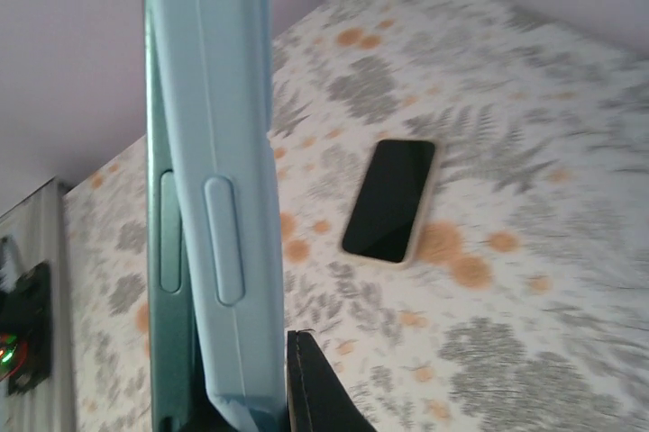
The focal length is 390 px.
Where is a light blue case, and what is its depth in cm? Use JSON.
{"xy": [212, 31], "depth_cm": 4.2}
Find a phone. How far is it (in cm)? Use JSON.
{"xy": [382, 231], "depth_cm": 38.3}
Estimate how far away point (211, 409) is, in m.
0.061
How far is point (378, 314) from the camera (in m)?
0.357
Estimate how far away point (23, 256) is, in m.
0.670
